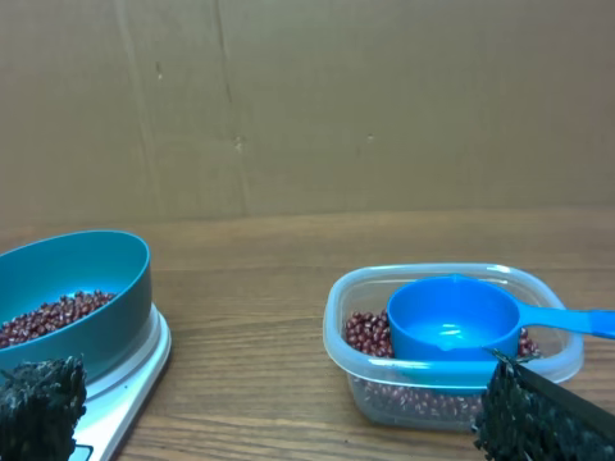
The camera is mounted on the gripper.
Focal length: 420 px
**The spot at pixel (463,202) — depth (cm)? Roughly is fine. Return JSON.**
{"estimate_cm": 61}

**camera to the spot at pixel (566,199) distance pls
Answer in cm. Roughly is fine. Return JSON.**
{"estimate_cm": 59}

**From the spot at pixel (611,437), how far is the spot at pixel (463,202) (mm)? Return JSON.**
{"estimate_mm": 578}

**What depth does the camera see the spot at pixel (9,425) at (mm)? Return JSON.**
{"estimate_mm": 68}

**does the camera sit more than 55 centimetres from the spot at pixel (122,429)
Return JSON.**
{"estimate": false}

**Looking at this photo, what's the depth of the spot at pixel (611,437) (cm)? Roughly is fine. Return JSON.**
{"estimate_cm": 6}

